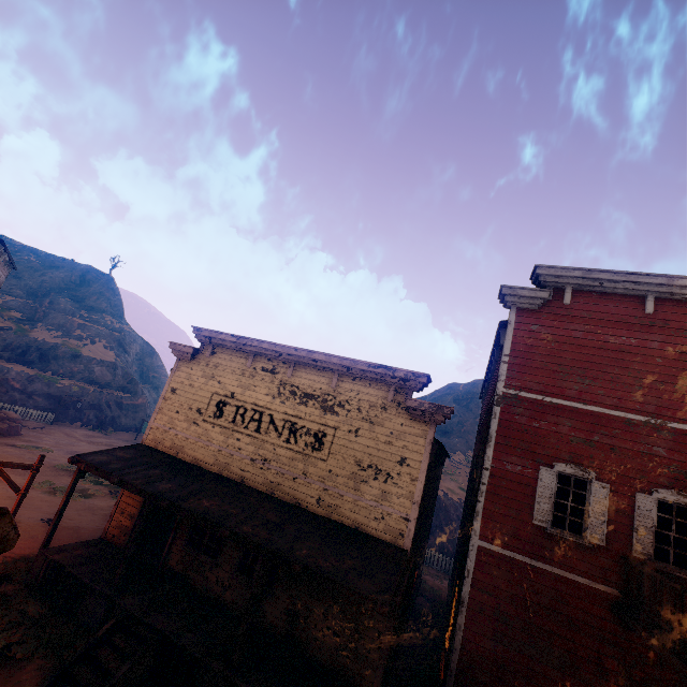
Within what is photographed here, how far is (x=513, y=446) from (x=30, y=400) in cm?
4016

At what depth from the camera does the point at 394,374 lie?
34.0 feet

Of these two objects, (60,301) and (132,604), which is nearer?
(132,604)

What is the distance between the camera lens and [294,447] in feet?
35.8

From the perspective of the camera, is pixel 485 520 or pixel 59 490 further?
pixel 59 490

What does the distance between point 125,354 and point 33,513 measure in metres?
39.1

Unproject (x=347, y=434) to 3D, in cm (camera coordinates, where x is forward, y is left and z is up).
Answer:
(1052, -12, -278)

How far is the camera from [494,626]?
26.4 ft

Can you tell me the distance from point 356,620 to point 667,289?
39.1 ft

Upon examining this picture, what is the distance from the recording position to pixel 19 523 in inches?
521

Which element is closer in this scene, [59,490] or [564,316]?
[564,316]

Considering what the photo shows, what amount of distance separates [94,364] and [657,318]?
48169 mm

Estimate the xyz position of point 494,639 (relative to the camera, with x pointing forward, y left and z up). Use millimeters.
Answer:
(7977, -3502, -6867)

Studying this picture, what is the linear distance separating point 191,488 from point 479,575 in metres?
8.00

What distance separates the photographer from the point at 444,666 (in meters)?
9.79

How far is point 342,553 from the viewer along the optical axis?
8.21 m

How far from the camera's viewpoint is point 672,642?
5805 mm

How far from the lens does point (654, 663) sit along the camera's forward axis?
23.3ft

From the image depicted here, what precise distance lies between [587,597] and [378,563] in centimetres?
472

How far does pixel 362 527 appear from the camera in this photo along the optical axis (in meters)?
9.52

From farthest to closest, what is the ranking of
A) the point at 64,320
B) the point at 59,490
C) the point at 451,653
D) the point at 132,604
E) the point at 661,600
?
1. the point at 64,320
2. the point at 59,490
3. the point at 132,604
4. the point at 451,653
5. the point at 661,600

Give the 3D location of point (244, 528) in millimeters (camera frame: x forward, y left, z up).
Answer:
(8422, 2434, -4540)

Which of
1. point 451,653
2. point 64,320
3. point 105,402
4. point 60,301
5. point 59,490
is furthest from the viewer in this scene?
point 60,301
